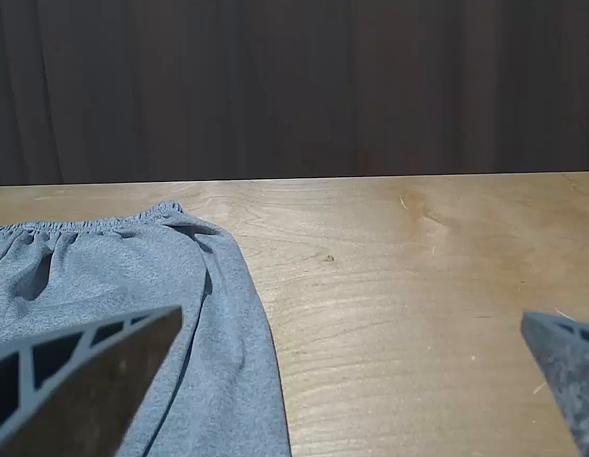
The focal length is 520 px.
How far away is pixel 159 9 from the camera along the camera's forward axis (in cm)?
108.8

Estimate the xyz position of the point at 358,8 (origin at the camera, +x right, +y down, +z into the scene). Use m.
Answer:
(0.131, -0.468, 1.040)

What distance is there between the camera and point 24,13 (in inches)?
43.44

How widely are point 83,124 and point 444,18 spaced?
0.853 meters

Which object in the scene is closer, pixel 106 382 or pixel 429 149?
pixel 106 382

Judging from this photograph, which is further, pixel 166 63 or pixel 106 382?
pixel 166 63

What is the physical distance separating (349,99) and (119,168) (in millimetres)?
568

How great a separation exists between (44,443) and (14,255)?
13.11 inches

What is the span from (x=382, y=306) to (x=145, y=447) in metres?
0.150

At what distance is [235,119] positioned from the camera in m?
1.168

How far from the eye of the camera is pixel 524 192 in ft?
1.485

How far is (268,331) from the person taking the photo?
0.276 m

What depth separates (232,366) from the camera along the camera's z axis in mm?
249

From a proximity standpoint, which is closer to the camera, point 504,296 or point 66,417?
point 66,417

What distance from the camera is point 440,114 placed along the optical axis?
1098 millimetres

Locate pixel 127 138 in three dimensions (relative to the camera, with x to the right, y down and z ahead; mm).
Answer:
(-393, -206, 1199)

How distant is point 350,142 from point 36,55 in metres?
0.745

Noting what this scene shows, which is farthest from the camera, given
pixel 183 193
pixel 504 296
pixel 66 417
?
pixel 183 193

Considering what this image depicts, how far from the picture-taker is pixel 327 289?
323mm

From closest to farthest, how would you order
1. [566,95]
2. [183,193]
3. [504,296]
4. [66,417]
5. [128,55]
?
[66,417], [504,296], [183,193], [566,95], [128,55]

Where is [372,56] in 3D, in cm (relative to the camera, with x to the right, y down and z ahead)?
(16.5, -37.2, 107.5)

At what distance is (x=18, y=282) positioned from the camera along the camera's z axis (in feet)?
1.068

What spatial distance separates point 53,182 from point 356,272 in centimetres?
110.8
